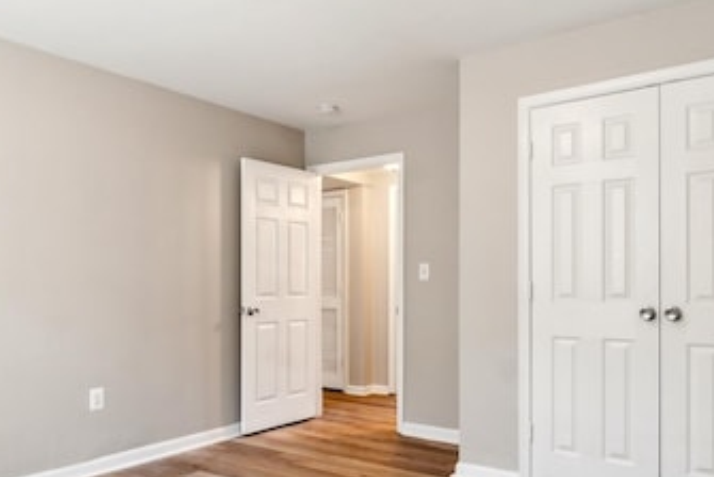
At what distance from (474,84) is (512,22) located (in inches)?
17.6

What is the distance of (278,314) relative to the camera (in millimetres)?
4608

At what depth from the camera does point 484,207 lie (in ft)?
11.3

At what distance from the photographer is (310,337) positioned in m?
4.89

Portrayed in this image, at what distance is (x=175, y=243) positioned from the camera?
4.02 meters

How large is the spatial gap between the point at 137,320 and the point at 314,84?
190 cm

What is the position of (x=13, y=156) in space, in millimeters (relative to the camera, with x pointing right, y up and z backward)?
(-1834, 430, -3163)

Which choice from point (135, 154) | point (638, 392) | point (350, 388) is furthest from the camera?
point (350, 388)

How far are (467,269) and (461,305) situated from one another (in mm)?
210

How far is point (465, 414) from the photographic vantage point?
3454 millimetres

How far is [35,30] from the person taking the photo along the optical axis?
3.10 meters

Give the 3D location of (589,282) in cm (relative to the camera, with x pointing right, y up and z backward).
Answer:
(116, -23, -314)

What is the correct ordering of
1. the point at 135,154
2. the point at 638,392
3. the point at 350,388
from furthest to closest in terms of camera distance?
the point at 350,388, the point at 135,154, the point at 638,392

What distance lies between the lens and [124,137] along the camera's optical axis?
3.74m

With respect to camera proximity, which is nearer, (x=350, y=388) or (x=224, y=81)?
(x=224, y=81)

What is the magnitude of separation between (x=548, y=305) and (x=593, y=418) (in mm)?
606

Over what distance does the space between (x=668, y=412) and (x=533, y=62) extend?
1.88 m

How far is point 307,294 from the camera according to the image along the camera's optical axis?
16.0 feet

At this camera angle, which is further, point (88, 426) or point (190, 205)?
point (190, 205)

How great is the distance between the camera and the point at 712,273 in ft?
9.37

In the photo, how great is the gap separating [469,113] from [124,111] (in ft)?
6.84

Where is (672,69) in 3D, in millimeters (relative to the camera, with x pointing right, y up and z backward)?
(1445, 766, -3005)
